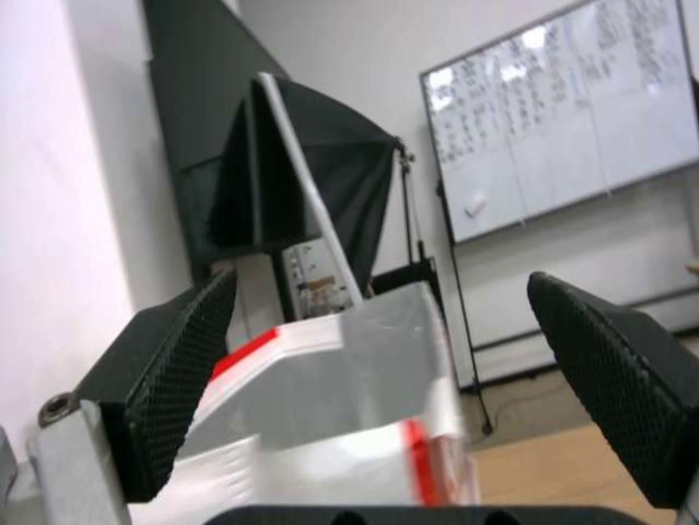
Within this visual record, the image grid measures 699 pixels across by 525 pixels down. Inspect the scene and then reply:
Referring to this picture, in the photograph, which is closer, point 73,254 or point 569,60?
point 73,254

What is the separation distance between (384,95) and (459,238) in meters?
0.964

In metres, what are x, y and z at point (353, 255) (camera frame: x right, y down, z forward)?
(0.006, -0.025, 1.210)

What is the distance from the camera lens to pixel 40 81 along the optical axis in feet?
2.632

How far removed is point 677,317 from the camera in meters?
2.416

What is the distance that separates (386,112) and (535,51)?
0.986 metres

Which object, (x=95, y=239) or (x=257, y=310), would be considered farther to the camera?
(x=257, y=310)

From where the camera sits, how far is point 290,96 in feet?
4.090

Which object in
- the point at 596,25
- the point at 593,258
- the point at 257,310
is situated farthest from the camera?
the point at 593,258

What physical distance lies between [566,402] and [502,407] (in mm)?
381

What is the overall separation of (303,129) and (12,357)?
36.03 inches

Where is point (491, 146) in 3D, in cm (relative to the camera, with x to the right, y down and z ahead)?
(89.4, -57.1, 225.6)

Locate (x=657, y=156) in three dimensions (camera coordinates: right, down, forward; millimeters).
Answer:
(1804, -485, 2077)

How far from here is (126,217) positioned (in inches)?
32.28

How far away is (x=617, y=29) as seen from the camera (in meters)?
2.062

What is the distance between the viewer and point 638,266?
96.80 inches

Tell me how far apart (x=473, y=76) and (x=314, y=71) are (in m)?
1.168

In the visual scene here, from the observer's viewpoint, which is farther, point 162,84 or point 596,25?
point 596,25

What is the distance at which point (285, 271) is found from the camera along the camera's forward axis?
1.394 m

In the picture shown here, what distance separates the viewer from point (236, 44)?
115.1 cm

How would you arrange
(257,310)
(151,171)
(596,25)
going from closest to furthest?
(151,171) → (257,310) → (596,25)

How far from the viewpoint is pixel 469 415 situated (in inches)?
95.83

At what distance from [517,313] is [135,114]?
2.555 metres
